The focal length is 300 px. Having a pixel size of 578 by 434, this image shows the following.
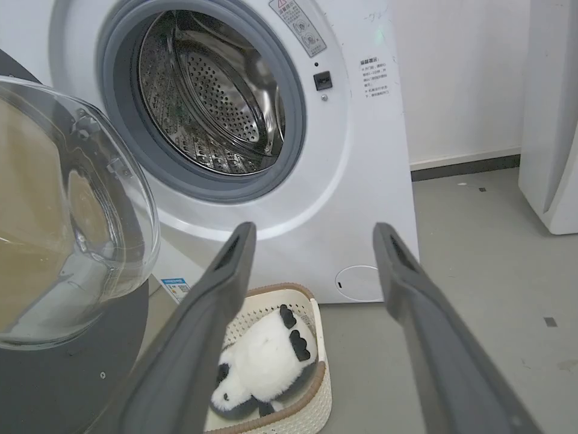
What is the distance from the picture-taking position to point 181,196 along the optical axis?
0.582 metres

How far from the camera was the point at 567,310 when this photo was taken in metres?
0.496

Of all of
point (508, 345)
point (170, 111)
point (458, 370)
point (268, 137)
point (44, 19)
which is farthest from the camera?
point (268, 137)

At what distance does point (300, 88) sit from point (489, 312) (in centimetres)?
54.2

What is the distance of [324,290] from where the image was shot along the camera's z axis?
24.64 inches

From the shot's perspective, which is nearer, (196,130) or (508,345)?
(508,345)

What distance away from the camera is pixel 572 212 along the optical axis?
0.570 metres

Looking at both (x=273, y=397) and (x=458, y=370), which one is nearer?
(x=458, y=370)

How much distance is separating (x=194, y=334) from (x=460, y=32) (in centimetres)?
92.9

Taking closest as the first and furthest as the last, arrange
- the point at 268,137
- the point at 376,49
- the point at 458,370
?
the point at 458,370 < the point at 376,49 < the point at 268,137

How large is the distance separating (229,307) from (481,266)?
719mm

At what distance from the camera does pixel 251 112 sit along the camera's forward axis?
32.94 inches

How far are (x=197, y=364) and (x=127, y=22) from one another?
505 millimetres

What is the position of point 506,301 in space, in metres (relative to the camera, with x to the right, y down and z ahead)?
(0.430, 0.167, 0.554)

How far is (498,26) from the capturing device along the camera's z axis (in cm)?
67.8

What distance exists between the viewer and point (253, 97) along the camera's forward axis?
0.811 m

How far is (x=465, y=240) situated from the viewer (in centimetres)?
71.0

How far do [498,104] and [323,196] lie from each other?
0.656 m

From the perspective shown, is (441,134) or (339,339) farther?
(441,134)

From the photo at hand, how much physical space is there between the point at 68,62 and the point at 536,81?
2.826 feet

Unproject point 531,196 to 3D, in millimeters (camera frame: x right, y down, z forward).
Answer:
(605, -50, 692)

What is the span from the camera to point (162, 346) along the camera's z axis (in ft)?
0.214

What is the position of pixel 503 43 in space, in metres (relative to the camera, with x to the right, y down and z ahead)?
(0.540, -0.440, 0.694)
